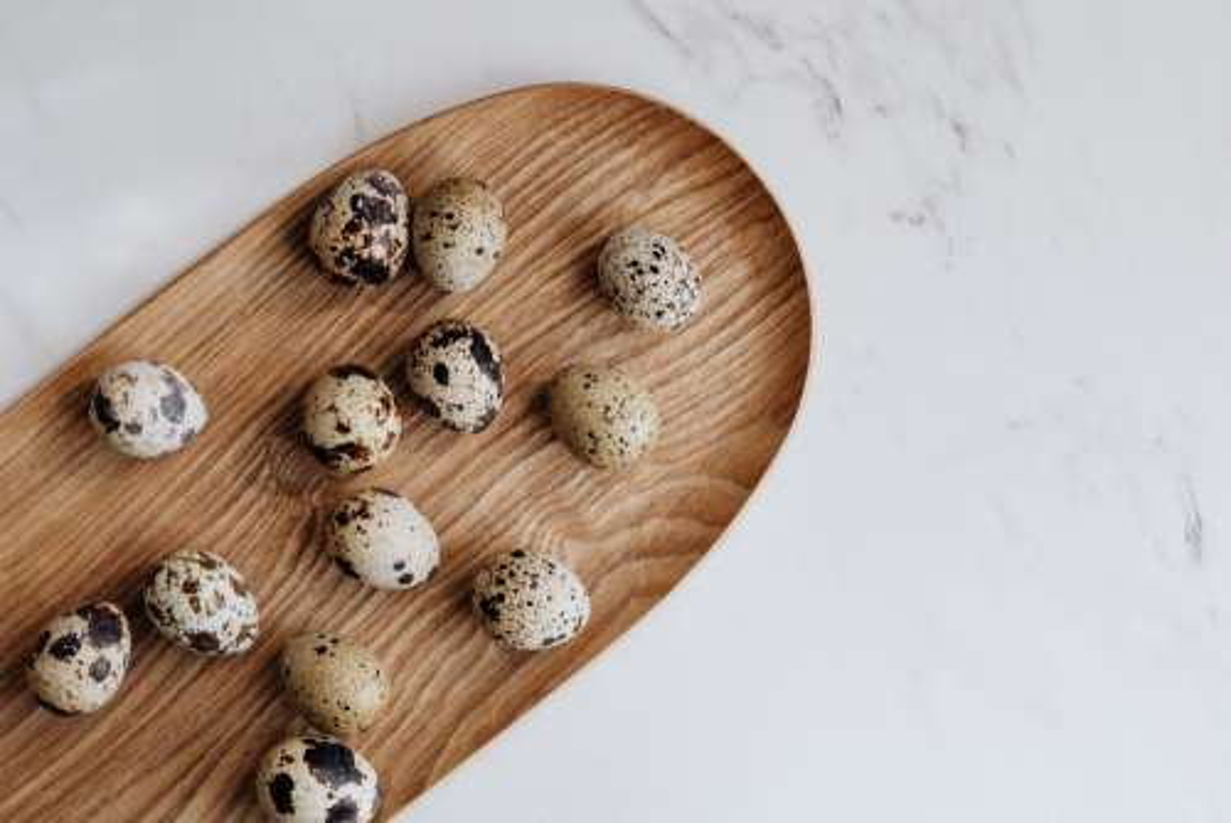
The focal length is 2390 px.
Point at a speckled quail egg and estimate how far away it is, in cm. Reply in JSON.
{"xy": [146, 410], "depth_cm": 64.3}
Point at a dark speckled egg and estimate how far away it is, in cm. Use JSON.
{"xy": [363, 230], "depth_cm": 65.5}
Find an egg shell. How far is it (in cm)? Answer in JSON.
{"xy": [530, 602], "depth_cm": 65.8}
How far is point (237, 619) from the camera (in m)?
0.646
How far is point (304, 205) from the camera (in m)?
0.671
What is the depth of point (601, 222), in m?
0.690
